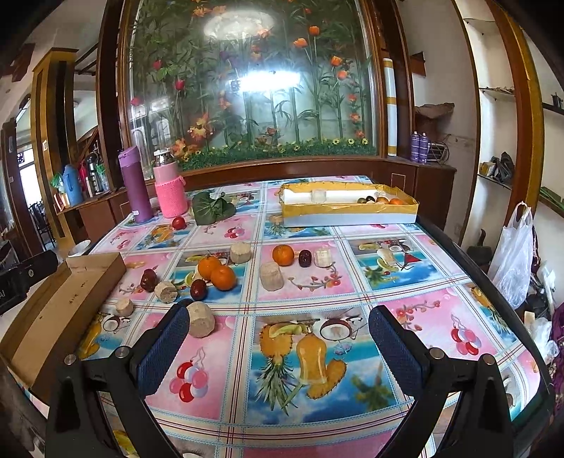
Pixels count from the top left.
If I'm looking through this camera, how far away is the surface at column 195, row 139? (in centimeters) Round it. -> about 125 cm
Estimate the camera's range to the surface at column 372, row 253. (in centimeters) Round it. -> about 33 cm
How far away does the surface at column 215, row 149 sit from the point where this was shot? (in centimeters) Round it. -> about 134 cm
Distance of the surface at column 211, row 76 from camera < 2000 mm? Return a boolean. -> true
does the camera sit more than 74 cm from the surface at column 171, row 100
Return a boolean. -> true
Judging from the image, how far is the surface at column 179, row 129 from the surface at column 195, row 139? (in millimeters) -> about 151 mm
